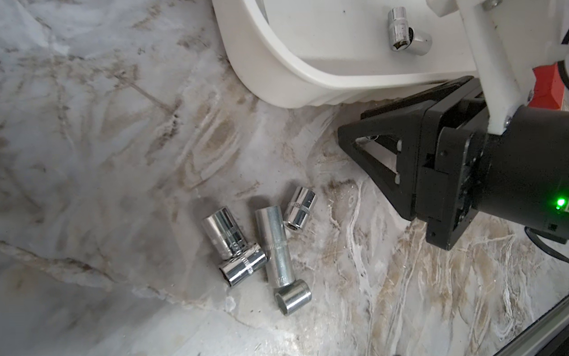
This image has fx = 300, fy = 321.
The z-distance from the camera to the surface at (166, 52) is 18.9 cm.
Of the surface at (229, 49) and the surface at (405, 144), the more remote from the camera is the surface at (229, 49).
A straight line from the surface at (166, 52) to the surface at (4, 28) would be 7.0 cm long.
The z-distance from the camera to the surface at (458, 124) is 15.4 cm.
The camera sees the surface at (208, 312) at a depth of 17.4 cm.
The real-world distance between the surface at (50, 193) and the surface at (458, 124) is approximately 20.6 cm.
The image puts the surface at (50, 193) at a depth of 15.4 cm.
